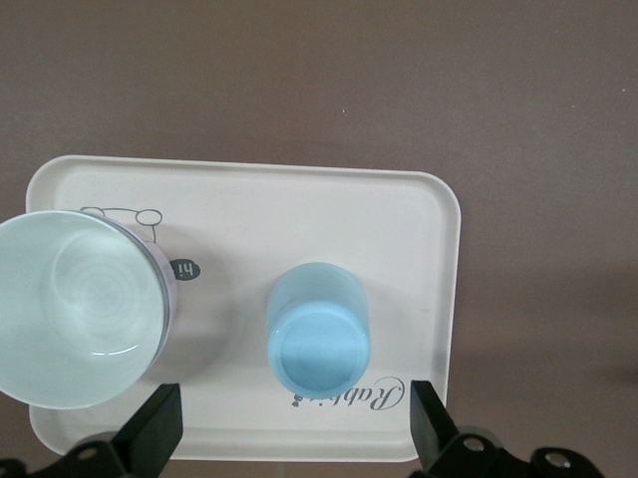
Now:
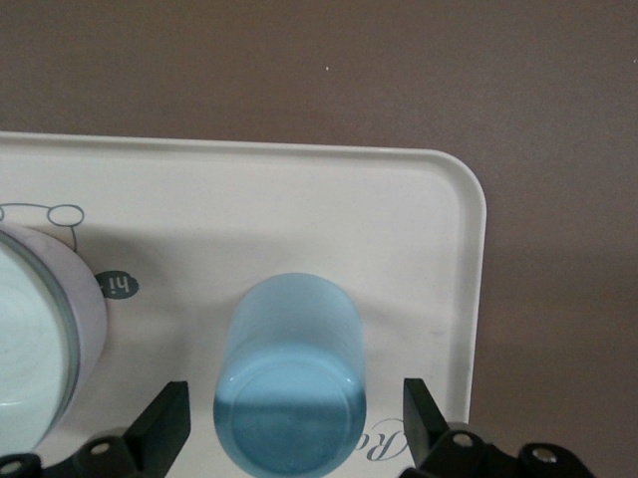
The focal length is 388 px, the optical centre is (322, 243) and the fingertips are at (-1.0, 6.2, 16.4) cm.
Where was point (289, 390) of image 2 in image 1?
[320, 333]
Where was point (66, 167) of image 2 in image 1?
[150, 182]
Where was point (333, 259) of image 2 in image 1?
[346, 252]
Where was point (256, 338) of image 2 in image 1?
[296, 300]
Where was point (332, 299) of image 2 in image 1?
[346, 280]
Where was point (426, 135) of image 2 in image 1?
[416, 160]
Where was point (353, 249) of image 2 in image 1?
[361, 245]
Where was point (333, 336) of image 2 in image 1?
[348, 300]
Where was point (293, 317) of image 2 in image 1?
[320, 288]
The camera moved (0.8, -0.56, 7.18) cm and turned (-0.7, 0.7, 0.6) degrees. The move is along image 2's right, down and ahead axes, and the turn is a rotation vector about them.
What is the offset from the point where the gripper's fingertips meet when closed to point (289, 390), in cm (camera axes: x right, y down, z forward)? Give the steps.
Match in image 1: (320, 333)
Lens distortion: small
Without the rotation = (320, 333) rotated by (0.7, -0.7, -0.6) degrees = (316, 328)
Shift in y = 328 - 390 = -62 px
Pixels from centre = 328 - 243 = 85 px
Depth = (focal length * move down - pixels from centre * move ahead) / shift = (388 * (-0.56) - 85 * 7.18) / (-62) = (-217.28 - 610.3) / (-62) = -827.58 / (-62) = 13.3 cm
Right of the camera = (x - centre x) * depth / focal length = (289 - 322) * 13.3 / 388 = -1.1 cm
Down from the camera = (y - centre y) * depth / focal length = (390 - 243) * 13.3 / 388 = 5.0 cm
From the fingertips = (right, down, depth) - fingertips = (-1.1, 5.0, 13.3) - (-1.0, 6.2, 16.4) = (-0.1, -1.2, -3.1) cm
Between the fingers? maybe
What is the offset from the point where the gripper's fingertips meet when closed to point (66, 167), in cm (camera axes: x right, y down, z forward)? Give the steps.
Match in image 1: (150, 182)
Lens distortion: small
Without the rotation = (150, 182) rotated by (0.7, -0.7, -0.6) degrees = (143, 179)
Shift in x = 143 - 66 = 77 px
Pixels from centre = 143 - 322 = -179 px
Depth = (focal length * move right - pixels from centre * move ahead) / shift = (388 * 0.8 - (-179) * 7.18) / 77 = (310.4 - (-1285.22)) / 77 = 1595.62 / 77 = 20.7 cm
Right of the camera: about -13.8 cm
Down from the camera: about -4.1 cm
From the fingertips = (right, down, depth) - fingertips = (-13.8, -4.1, 20.7) - (-1.0, 6.2, 16.4) = (-12.8, -10.3, 4.3) cm
Between the fingers? no
